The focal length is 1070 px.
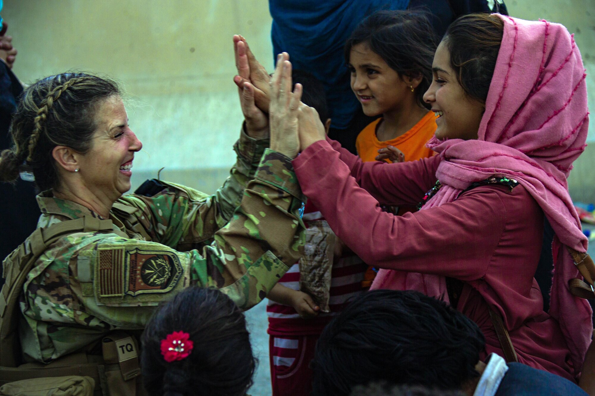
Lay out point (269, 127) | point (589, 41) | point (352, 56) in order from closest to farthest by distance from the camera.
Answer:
point (269, 127), point (352, 56), point (589, 41)

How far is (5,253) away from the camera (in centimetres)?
562

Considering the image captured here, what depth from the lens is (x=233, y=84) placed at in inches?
512

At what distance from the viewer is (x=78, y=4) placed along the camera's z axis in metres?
14.0

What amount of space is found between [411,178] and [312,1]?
239 cm

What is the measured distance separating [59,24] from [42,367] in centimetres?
1155

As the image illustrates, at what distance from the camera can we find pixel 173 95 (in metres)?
13.4

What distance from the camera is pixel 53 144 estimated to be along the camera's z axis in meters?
3.37

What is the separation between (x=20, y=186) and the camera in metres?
5.72

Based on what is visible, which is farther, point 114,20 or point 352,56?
point 114,20

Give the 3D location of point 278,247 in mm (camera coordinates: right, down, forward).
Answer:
(-57, 145, 3105)

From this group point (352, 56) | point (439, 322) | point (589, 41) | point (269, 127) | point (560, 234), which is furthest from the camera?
point (589, 41)

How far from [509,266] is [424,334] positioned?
0.60 m

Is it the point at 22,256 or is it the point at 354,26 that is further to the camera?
the point at 354,26

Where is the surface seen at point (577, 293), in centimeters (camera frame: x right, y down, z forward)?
(82, 28, 313)

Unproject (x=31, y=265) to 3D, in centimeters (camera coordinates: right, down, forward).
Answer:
(-78, 20, 312)

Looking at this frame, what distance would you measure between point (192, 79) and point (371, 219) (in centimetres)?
1067

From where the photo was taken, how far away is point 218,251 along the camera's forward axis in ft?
10.1

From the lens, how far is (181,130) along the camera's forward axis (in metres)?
13.0

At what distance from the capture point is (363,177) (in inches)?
163

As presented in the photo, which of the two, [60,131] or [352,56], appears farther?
[352,56]

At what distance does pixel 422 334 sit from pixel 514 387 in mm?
259

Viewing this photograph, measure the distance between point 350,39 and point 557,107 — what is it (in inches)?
81.2
